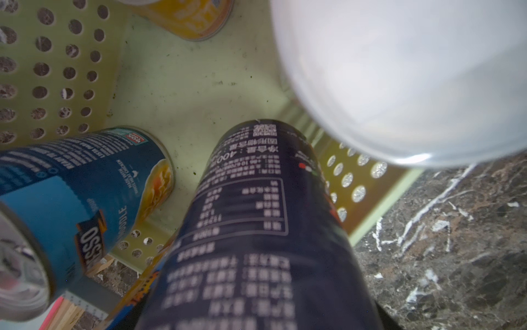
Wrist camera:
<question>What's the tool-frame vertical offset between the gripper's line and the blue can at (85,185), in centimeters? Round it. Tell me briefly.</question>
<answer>3 cm up relative to the gripper axis.</answer>
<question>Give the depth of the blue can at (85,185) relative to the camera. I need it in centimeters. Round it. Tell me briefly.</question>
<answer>Somewhere near 11 cm.</answer>
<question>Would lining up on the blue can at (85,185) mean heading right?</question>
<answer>No</answer>
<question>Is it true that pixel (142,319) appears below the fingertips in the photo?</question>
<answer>Yes.</answer>
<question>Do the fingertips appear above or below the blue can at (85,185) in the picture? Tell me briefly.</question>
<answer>The fingertips appear below the blue can at (85,185) in the picture.</answer>
